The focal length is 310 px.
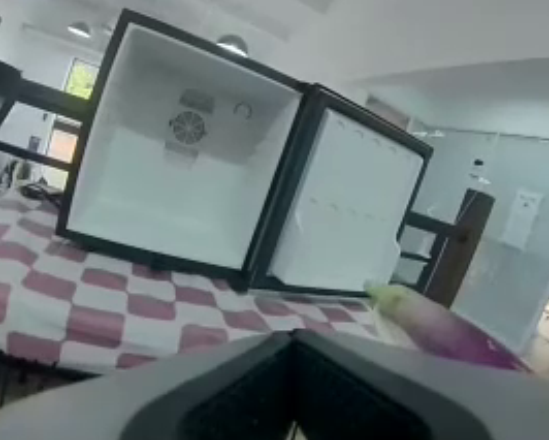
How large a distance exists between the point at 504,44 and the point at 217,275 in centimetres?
232.4

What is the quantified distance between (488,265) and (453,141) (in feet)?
5.60

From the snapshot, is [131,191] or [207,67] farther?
[131,191]

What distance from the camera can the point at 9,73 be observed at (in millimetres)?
692

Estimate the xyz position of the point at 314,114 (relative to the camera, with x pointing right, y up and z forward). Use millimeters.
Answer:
(83, 215, 611)

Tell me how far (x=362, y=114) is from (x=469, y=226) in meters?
1.54

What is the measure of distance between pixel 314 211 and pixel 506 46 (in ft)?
6.82

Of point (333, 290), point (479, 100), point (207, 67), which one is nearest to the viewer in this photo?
point (207, 67)

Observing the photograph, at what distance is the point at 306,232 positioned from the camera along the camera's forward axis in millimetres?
695

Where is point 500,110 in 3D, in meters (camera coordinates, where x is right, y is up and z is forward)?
(2.294, 1.065, 2.615)

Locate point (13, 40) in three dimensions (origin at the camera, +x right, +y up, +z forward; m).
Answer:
(-4.177, 2.732, 3.605)

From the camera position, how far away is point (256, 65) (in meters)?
0.59

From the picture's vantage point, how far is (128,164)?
2.504 ft

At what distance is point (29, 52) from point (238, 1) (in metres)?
3.42

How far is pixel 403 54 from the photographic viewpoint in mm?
2513

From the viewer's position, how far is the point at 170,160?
796mm

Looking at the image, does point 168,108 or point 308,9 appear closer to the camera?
point 168,108

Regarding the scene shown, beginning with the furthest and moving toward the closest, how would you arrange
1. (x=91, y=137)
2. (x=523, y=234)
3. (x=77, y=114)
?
(x=523, y=234) → (x=77, y=114) → (x=91, y=137)

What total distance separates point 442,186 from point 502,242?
1086 mm

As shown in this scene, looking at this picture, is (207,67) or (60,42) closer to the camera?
(207,67)

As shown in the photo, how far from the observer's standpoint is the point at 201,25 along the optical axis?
4.17m

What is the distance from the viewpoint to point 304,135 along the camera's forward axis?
625mm

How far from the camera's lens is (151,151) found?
0.77 metres
